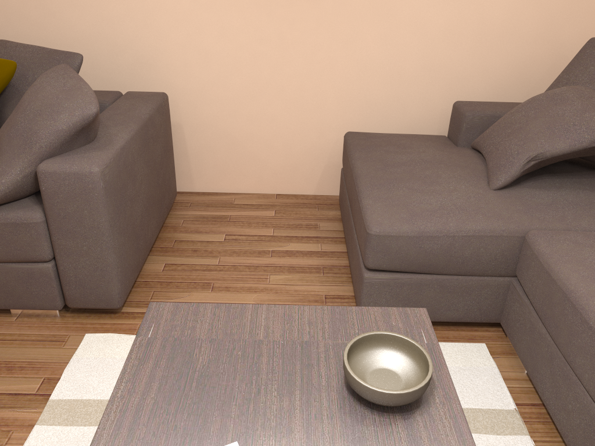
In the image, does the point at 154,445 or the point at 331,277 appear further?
the point at 331,277

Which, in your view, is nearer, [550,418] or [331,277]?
[550,418]

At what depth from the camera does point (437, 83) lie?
330cm

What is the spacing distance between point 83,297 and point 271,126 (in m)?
1.68

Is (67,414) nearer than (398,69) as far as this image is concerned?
Yes

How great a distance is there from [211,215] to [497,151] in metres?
1.77

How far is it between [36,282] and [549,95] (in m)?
2.56

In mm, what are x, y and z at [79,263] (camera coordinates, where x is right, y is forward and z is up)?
(-939, 2224, -174)

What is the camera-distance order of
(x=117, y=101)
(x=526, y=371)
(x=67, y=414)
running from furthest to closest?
(x=117, y=101) → (x=526, y=371) → (x=67, y=414)

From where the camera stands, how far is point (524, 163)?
90.3 inches

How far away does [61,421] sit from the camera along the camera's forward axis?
1858 mm

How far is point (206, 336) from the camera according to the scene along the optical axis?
1456 millimetres

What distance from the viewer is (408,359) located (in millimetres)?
1351

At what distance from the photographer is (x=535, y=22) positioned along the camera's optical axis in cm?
313

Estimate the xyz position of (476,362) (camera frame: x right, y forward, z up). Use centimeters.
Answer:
(76, 219, -59)

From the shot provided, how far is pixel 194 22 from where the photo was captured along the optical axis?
313cm

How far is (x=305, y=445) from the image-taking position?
3.75 feet

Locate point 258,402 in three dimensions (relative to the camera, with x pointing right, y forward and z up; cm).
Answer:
(-9, 125, -43)

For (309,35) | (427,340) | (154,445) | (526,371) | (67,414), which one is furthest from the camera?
(309,35)

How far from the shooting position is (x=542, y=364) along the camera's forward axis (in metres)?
1.95

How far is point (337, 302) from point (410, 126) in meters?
1.47

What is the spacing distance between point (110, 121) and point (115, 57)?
2.88 feet

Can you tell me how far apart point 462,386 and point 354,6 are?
223 centimetres
